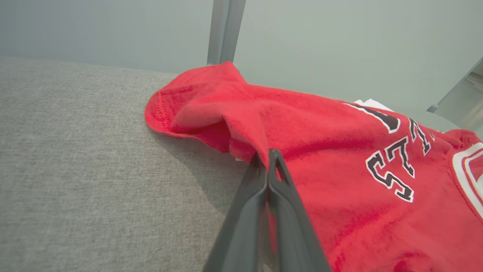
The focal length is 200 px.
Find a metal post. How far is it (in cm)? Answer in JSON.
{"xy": [224, 29], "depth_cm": 48.7}
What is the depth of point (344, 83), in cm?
68.3
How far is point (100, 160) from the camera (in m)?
0.131
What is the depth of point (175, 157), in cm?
14.8
